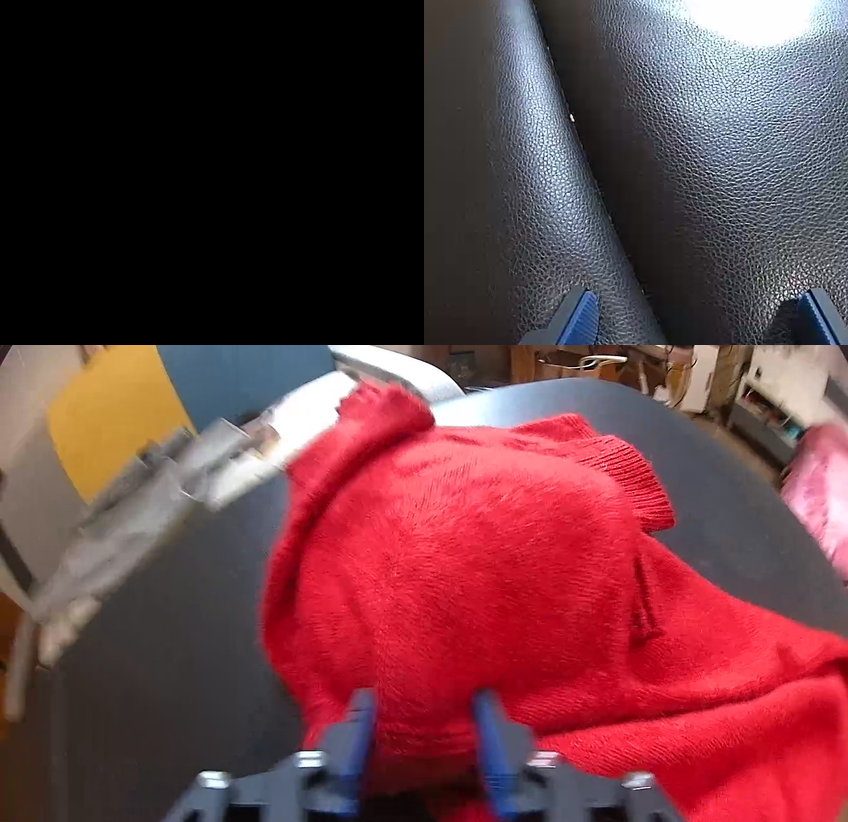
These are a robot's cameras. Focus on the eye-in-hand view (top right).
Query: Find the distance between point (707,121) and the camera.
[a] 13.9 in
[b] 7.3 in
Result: b
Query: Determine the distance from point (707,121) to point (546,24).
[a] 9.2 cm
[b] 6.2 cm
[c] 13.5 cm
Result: c
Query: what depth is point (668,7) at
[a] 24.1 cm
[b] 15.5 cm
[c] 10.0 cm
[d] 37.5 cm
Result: a
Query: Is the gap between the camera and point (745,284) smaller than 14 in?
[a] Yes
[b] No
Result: a
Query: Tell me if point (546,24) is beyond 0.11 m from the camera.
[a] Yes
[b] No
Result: a
